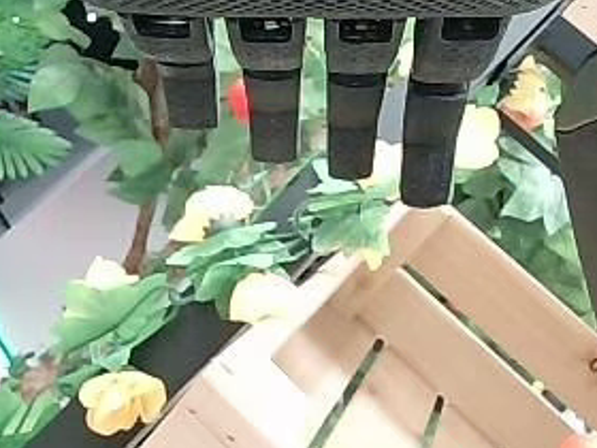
| farther from lens, the point at (167, 7) or the point at (455, 116) | The point at (455, 116). |
| which nearer the point at (438, 382) or the point at (197, 402) | The point at (197, 402). |
| the point at (280, 71) observed depth | 6 in. |
| camera range to the point at (278, 41) | 5 in. |
| the point at (468, 73) depth value | 5 in. |
